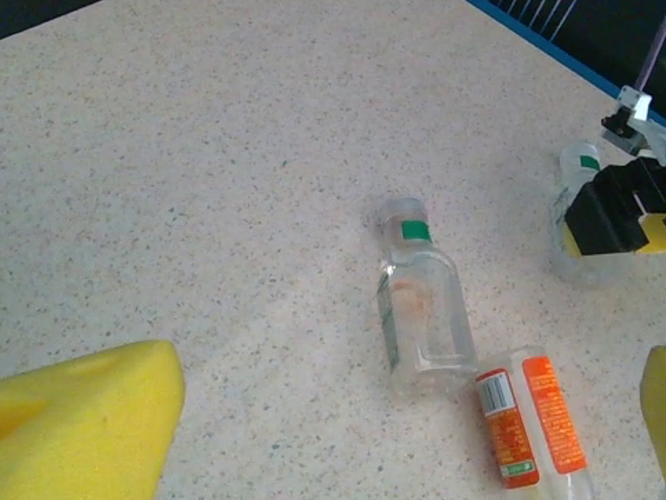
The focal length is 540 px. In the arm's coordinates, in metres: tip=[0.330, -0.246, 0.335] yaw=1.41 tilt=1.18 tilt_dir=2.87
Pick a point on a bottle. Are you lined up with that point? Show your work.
Bottle: at (428, 339)
Going straight down, the gripper lands: below the image
Error right in the image ≈ 0.084 m
Error up in the image ≈ 0.123 m
Image right, in the arm's axes = (cos(yaw), sin(yaw)) = (cos(1.41), sin(1.41)) = (0.160, 0.987)
Image up, in the arm's axes = (-sin(yaw), cos(yaw)) = (-0.987, 0.160)
Move = error right · image right + error up · image up = 0.084 · (0.160, 0.987) + 0.123 · (-0.987, 0.160) = (-0.108, 0.103) m
New position = tip + move = (0.330, -0.246) + (-0.108, 0.103) = (0.222, -0.143) m
Distance to move = √((-0.108)² + 0.103²) = 0.149 m
Lined up (within 0.02 m)? 0.149 ≥ 0.02, so no
